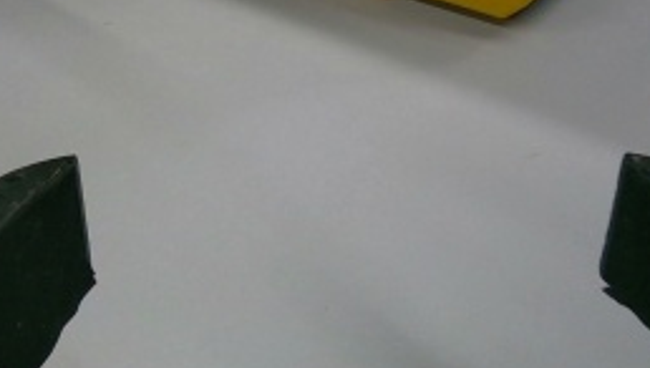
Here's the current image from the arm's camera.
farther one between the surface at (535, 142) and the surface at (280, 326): The surface at (535, 142)
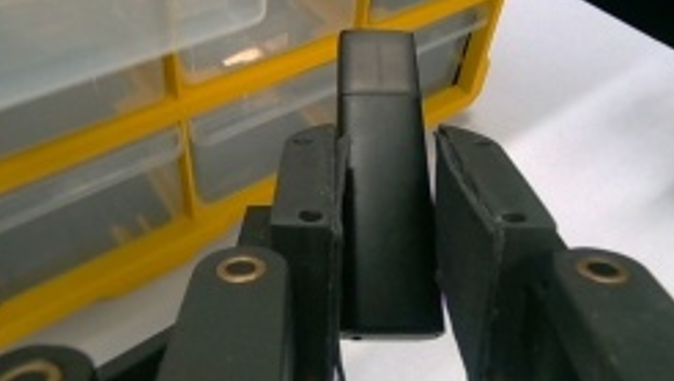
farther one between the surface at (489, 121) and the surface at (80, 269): The surface at (489, 121)
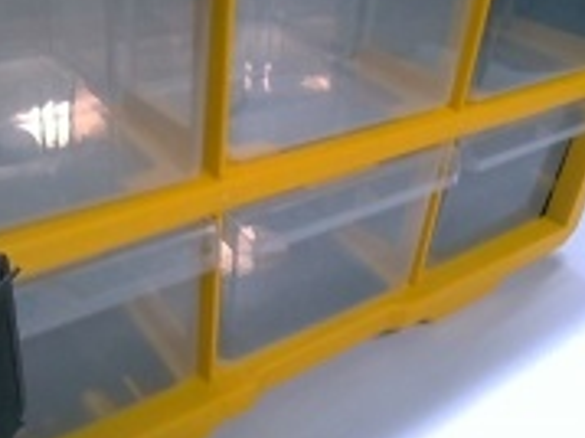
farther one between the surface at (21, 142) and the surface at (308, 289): The surface at (308, 289)
